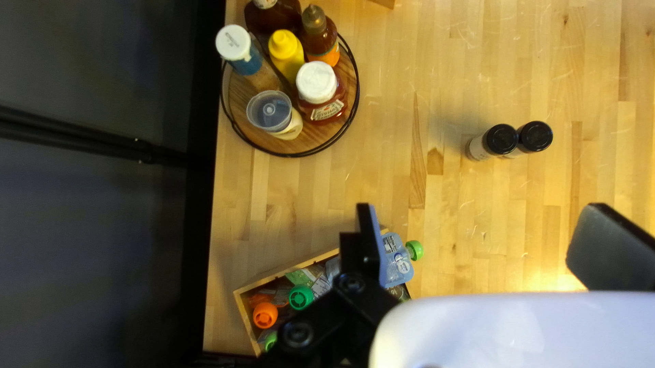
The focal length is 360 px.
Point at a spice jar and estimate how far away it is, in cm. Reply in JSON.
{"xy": [494, 143], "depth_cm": 51.6}
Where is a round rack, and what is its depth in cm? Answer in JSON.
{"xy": [319, 136], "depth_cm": 62.3}
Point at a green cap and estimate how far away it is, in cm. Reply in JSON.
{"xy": [301, 295], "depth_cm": 48.5}
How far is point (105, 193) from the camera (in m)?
0.609
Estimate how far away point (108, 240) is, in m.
0.622
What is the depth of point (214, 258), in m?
0.658
